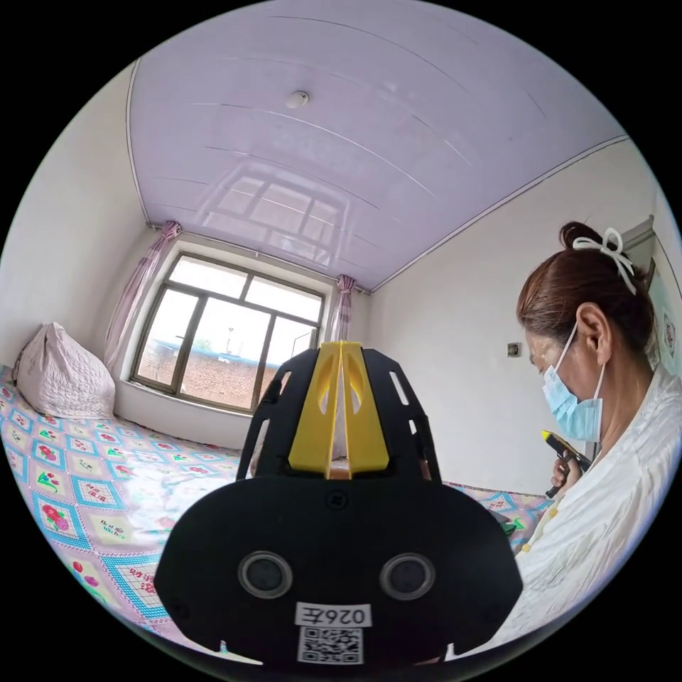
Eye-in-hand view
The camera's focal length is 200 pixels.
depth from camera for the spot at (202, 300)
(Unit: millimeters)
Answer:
About 2131 mm from the camera.
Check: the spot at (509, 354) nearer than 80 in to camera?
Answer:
Yep
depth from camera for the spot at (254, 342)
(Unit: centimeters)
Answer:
Its depth is about 235.1 cm.
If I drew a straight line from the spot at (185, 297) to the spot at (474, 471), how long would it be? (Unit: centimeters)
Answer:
Best guess: 358.5 cm.
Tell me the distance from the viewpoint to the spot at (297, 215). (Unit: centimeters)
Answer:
Its depth is about 182.0 cm.
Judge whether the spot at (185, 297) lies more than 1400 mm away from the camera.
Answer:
Yep
